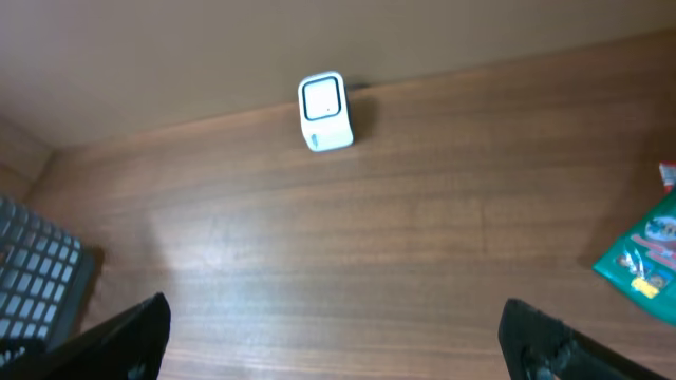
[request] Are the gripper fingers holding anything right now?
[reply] No, there's nothing between the gripper fingers.
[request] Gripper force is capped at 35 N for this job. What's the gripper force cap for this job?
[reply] The gripper force cap is 35 N.
[request] Camera-to-surface at (x=474, y=41) range? [centimeters] Digits only.
[reply] 62.7
[request] which one is more distant the point at (x=325, y=110) or the surface at (x=437, y=217)
[reply] point at (x=325, y=110)
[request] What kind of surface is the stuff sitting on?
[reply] brown wood-grain surface
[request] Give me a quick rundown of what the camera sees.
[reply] A small white device with a square face sits near the back of a brown wood-grain surface, against a plain wall. A grey basket with a grid of holes is partly visible on the left, and a teal packet with colorful printing is cut off at the right edge. Two dark gripper fingers show at the bottom corners.
[request] Depth reading at the surface at (x=399, y=182)? [centimeters] Digits only.
[reply] 58.8
